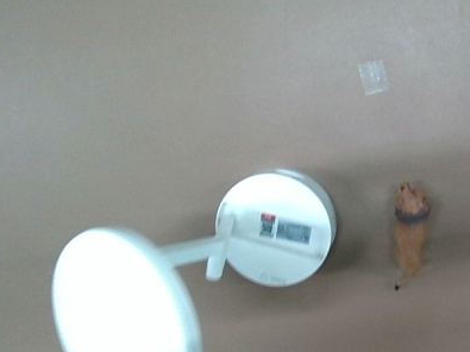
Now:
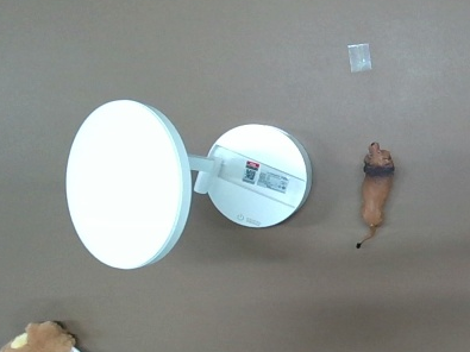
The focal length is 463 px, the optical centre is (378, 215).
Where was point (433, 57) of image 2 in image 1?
[460, 66]
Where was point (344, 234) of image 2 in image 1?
[379, 277]
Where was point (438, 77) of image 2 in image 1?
[468, 89]
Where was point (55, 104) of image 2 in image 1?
[44, 171]
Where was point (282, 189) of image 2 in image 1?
[305, 240]
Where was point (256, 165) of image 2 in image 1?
[272, 217]
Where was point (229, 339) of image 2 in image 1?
out of view
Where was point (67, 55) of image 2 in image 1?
[45, 116]
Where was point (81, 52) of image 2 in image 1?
[60, 112]
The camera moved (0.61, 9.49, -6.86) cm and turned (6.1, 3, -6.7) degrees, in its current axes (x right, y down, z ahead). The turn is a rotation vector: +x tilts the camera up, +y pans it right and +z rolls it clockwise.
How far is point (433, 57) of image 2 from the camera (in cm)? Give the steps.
Same point in image 1: (460, 66)
Lens distortion: small
Without the rotation = (460, 66) rotated by (-6.1, -3, 6.7) degrees = (447, 128)
Parallax in y = 128 - 57 = 71 px
Pixels from centre = 128 - 215 = -87 px
Depth = (focal length * move down - pixels from centre * move ahead) / parallax = (463 * 9.49 - (-87) * (-6.86)) / 71 = (4393.87 - 596.82) / 71 = 3797.05 / 71 = 53.5 cm
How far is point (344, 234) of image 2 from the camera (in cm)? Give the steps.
Same point in image 1: (379, 277)
Lens distortion: small
Without the rotation = (379, 277) rotated by (-6.1, -3, 6.7) degrees = (344, 326)
Parallax in y = 326 - 234 = 92 px
Pixels from centre = 326 - 215 = 111 px
Depth = (focal length * move down - pixels from centre * move ahead) / parallax = (463 * 9.49 - 111 * (-6.86)) / 92 = (4393.87 - (-761.46)) / 92 = 5155.33 / 92 = 56.0 cm
